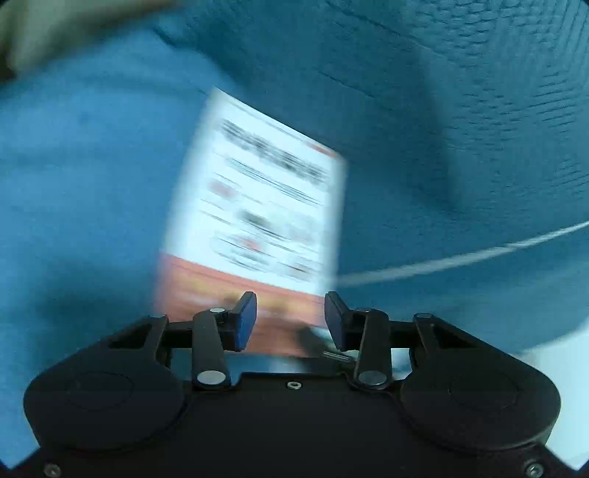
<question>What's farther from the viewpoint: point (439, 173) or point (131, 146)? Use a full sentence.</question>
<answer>In terms of distance to the camera, between point (439, 173) and point (131, 146) the larger belongs to point (439, 173).</answer>
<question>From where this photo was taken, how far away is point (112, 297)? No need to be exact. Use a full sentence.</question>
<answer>From the lens, point (112, 297) is about 13 cm away.</answer>
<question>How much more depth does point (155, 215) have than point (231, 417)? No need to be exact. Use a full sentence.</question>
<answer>In this image, point (155, 215) is behind point (231, 417) by roughly 11 cm.</answer>
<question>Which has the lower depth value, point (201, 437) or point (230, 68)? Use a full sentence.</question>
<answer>Weighing point (201, 437) against point (230, 68) for camera distance, the nearer is point (201, 437).</answer>
